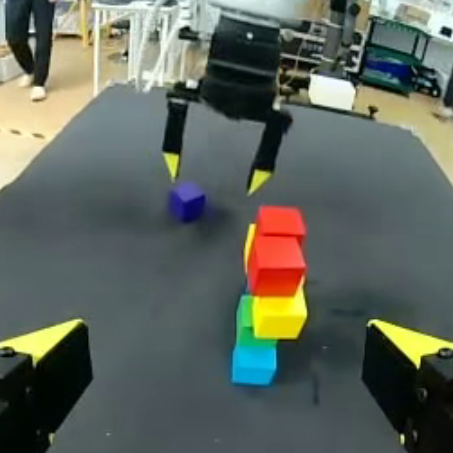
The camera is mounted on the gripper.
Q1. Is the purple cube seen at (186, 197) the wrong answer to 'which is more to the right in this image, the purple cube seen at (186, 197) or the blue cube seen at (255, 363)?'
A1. Yes

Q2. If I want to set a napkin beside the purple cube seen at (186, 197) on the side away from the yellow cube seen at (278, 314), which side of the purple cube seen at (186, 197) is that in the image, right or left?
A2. Left

